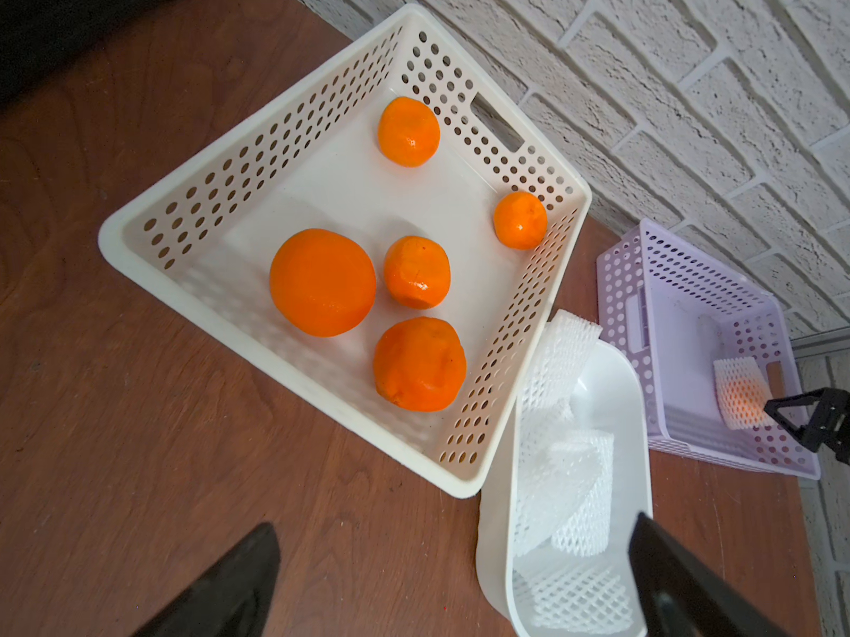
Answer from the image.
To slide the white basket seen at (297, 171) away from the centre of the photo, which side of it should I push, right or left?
Right.
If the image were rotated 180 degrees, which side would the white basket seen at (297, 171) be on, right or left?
Right.
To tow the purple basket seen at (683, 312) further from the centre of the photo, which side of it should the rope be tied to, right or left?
Right.
